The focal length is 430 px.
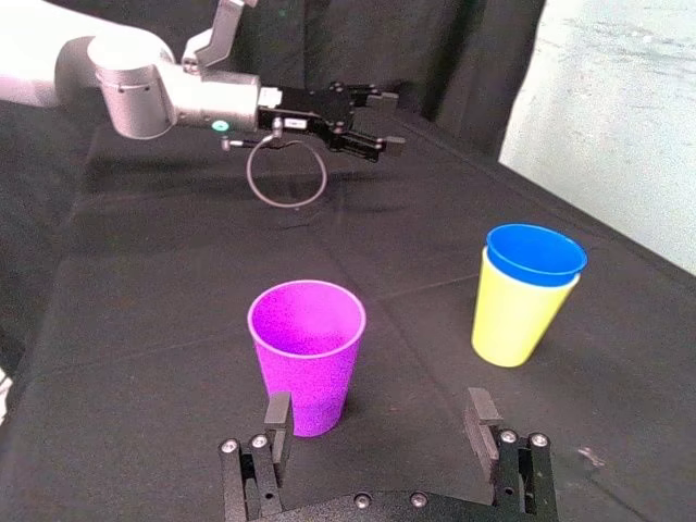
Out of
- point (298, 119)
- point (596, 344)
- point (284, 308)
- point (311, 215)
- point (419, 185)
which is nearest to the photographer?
point (284, 308)

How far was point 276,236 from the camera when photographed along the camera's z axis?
0.456 metres

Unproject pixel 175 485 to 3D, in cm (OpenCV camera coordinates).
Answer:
(-9.8, 12.0, 23.5)

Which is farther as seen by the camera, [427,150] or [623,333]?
[427,150]

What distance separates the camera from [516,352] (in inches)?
12.32

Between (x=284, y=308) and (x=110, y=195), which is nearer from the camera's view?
(x=284, y=308)

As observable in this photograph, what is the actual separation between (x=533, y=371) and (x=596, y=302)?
0.417 feet

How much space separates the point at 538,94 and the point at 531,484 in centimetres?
97.8

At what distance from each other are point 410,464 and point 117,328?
0.787ft

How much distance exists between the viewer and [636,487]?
25.1cm

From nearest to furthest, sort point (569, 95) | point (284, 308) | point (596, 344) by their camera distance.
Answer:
point (284, 308) < point (596, 344) < point (569, 95)

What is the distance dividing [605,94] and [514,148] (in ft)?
0.833

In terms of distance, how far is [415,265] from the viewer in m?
0.429

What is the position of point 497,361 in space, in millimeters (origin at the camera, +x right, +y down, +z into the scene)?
(110, 71, 322)

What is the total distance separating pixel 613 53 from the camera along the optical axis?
2.499 ft

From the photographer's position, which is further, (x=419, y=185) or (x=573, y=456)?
(x=419, y=185)

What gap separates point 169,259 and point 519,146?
34.43 inches

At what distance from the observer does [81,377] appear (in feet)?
0.953

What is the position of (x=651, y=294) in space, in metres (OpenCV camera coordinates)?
(0.292, 0.026, 0.413)

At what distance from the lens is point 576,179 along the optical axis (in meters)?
0.871

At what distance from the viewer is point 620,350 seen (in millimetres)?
346

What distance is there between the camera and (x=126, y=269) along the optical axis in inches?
15.50

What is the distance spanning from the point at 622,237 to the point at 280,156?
1.541ft
